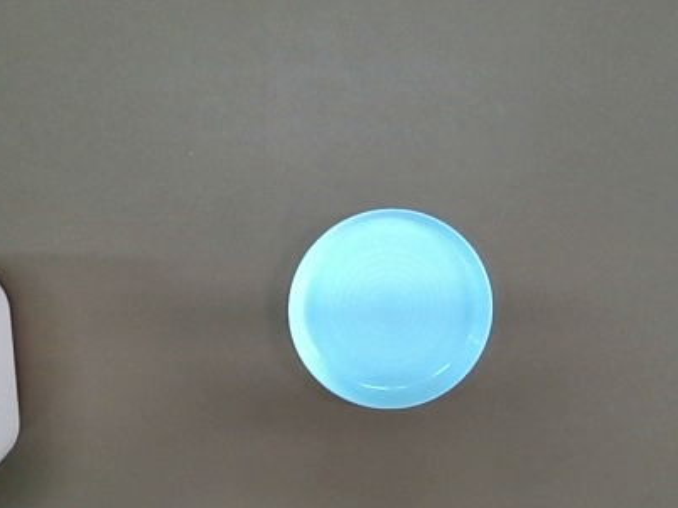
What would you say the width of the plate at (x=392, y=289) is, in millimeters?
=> 185 millimeters
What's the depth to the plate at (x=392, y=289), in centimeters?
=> 60.0 centimeters
